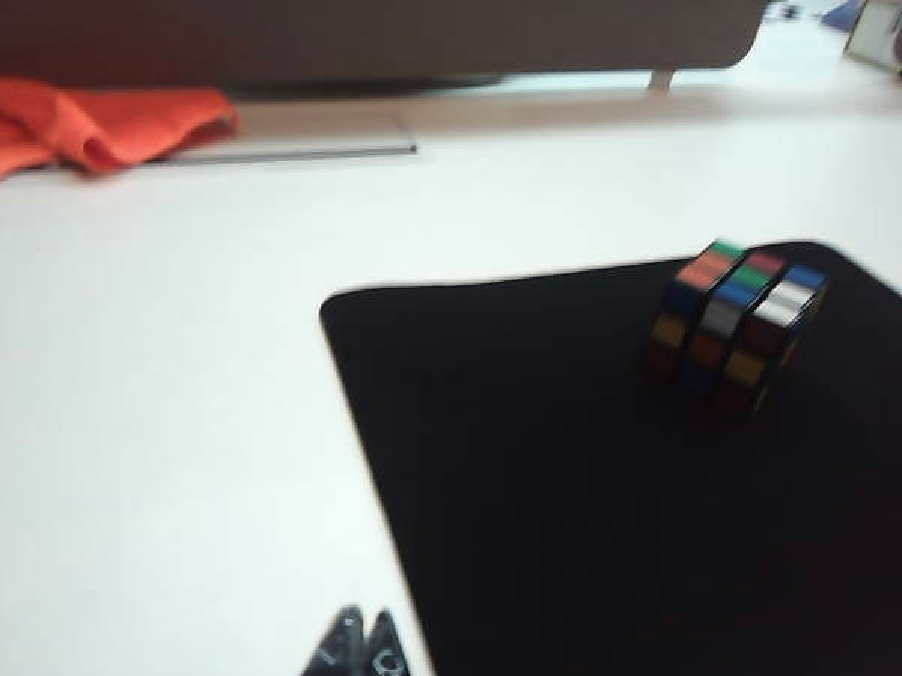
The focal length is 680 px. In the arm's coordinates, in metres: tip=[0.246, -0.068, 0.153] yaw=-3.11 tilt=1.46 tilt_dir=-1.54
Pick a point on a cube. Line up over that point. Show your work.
Cube: pixel (740, 307)
Spot straight below the gripper: below the image
Offset right in the image ≈ 0.145 m
Offset up in the image ≈ 0.211 m
Image right, in the arm's axes = (cos(yaw), sin(yaw)) = (cos(-3.11), sin(-3.11)) = (-1.000, -0.032)
Image up, in the arm's axes = (-sin(yaw), cos(yaw)) = (0.032, -1.000)
Move = offset right * image right + offset up * image up = 0.145 * (-1.000, -0.032) + 0.211 * (0.032, -1.000) = (-0.138, -0.216) m
Goal = tip + move = (0.246, -0.068) + (-0.138, -0.216) = (0.108, -0.284) m
Length of the move = sqrt((-0.138)^2 + (-0.216)^2) = 0.256 m
Lined up before the move (within 0.02 m)? 0.256 >= 0.02, so no
